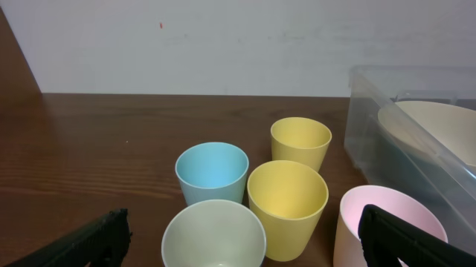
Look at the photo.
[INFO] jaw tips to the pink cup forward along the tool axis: 4.1 in
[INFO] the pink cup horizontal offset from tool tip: 5.4 in to the right
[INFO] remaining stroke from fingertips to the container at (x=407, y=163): 5.3 in
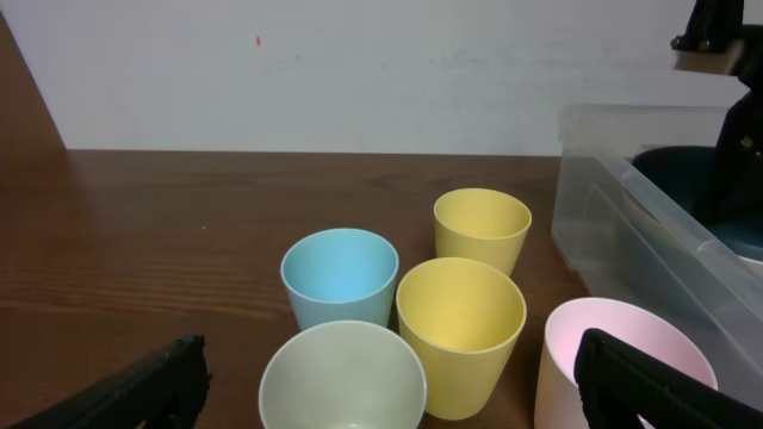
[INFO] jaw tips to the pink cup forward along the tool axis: 4.1 in
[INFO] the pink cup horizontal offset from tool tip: 5.4 in to the right
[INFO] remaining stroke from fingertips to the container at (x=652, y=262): 5.3 in
